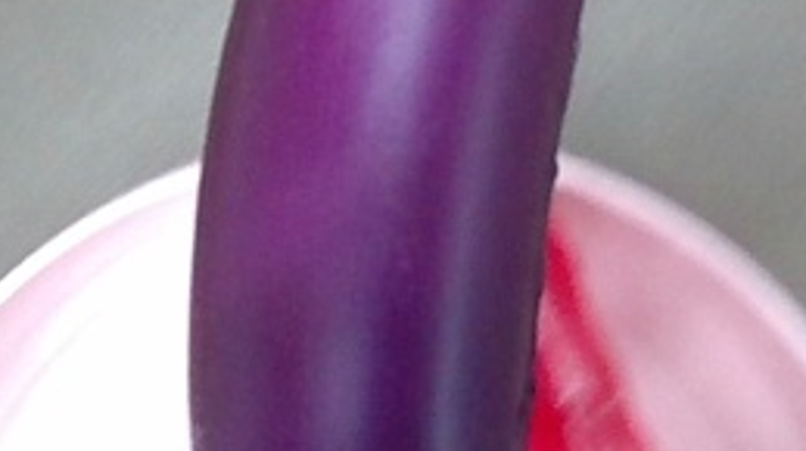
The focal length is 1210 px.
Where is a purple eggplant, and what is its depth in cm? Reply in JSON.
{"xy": [403, 45], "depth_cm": 9.9}
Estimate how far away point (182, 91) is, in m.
0.238
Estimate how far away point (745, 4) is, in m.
0.241
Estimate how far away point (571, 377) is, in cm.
22.5
